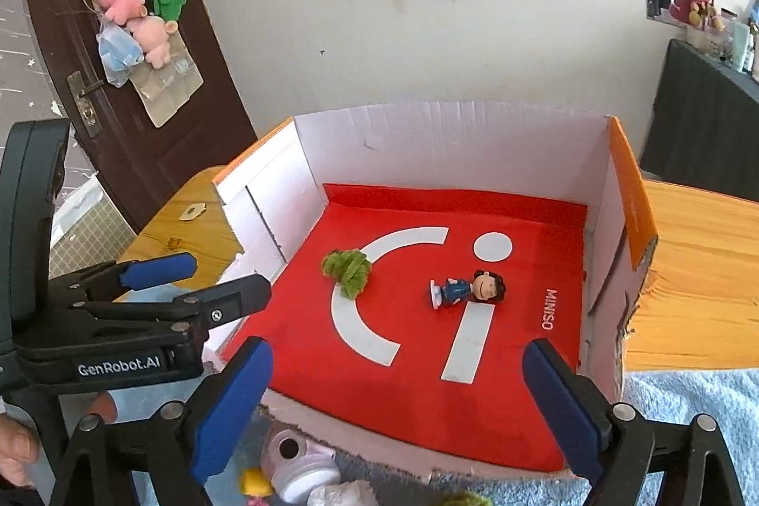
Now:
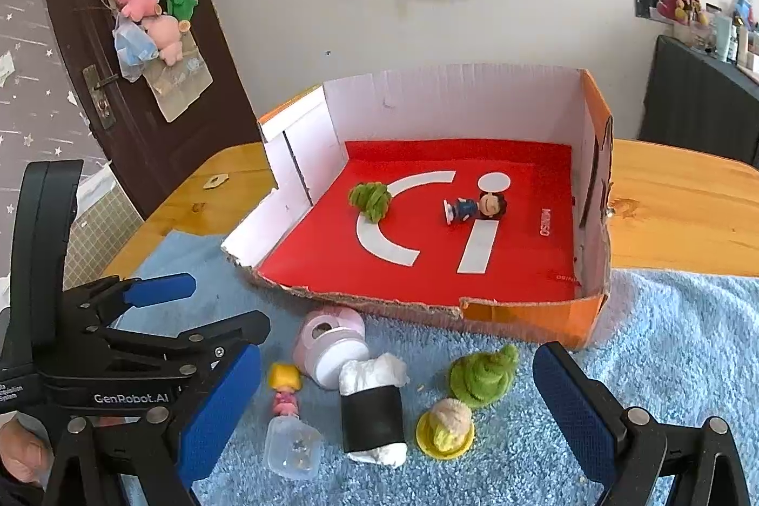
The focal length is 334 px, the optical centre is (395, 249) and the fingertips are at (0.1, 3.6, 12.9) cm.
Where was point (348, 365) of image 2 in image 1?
[315, 492]
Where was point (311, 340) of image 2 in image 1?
[279, 458]
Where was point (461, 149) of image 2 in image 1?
[456, 201]
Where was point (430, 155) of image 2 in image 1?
[420, 205]
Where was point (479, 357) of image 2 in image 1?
out of view
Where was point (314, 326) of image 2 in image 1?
[282, 440]
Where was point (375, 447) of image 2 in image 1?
out of view
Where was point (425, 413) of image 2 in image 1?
out of view
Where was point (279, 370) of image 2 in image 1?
[249, 478]
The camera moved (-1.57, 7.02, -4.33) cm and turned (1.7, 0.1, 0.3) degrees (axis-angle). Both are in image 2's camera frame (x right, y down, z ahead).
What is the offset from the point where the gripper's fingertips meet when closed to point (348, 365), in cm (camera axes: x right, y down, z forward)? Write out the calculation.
Match in image 1: (315, 492)
Lens distortion: too large to triangulate
Estimated depth ~ 18.1 cm
Right of the camera ~ -2.7 cm
Down from the camera ~ 6.6 cm
Offset = (right, down, depth) - fingertips = (-2.7, 6.6, 18.1) - (0.1, 3.6, 12.9) = (-2.8, 3.0, 5.2) cm
Between the fingers? no
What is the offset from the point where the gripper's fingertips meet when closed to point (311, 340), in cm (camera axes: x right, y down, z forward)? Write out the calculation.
Match in image 1: (279, 458)
Lens distortion: too large to triangulate
Estimated depth ~ 19.5 cm
Right of the camera ~ -5.1 cm
Down from the camera ~ 5.6 cm
Offset = (right, down, depth) - fingertips = (-5.1, 5.6, 19.5) - (0.1, 3.6, 12.9) = (-5.2, 2.0, 6.6) cm
Between the fingers? no
